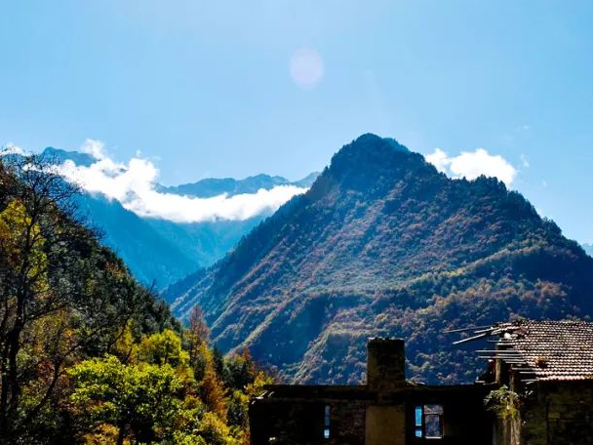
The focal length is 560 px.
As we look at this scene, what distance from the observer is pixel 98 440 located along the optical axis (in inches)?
916

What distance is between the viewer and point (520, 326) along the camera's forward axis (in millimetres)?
16224

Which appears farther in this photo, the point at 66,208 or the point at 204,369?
the point at 204,369

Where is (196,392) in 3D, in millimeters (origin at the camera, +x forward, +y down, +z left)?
(44251, 13503, 7802)

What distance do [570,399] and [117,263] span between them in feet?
233

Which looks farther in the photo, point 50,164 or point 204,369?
point 204,369

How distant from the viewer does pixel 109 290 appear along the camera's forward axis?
175 ft

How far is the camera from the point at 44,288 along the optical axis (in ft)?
51.2

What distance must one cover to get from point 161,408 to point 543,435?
1034cm

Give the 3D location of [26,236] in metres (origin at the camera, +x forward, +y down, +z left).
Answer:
(15.16, 0.39, 7.02)

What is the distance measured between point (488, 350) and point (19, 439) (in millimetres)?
13213

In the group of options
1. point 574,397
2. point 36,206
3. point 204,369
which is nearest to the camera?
point 574,397

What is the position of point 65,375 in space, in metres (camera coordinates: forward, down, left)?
(18.22, 4.90, 7.31)

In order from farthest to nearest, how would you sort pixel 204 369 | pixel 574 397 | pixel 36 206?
pixel 204 369 → pixel 36 206 → pixel 574 397

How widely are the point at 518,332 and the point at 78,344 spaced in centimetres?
1284

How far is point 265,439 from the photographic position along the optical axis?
17547mm

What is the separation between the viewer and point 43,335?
17.1 m

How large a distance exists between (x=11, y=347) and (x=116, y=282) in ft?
153

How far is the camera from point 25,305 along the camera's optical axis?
51.1 feet

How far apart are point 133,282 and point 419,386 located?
5309 cm

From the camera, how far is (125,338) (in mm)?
28474

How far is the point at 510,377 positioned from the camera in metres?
15.2
